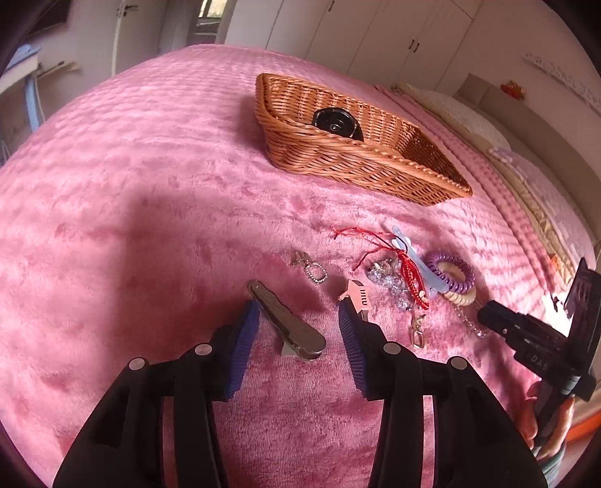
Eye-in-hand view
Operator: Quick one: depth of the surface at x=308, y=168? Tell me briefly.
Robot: Estimated at 20.8cm.
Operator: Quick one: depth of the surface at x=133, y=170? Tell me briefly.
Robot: Estimated at 15.2cm.
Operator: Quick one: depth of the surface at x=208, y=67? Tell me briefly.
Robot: Estimated at 41.8cm.
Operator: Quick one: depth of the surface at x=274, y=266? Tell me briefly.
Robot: Estimated at 14.4cm.
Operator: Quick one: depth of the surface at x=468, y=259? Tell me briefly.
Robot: Estimated at 24.4cm.
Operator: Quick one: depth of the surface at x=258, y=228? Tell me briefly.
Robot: Estimated at 16.0cm.
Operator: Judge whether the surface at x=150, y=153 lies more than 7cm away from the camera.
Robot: Yes
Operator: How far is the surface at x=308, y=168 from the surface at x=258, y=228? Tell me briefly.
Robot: About 8.6cm, straight-line.
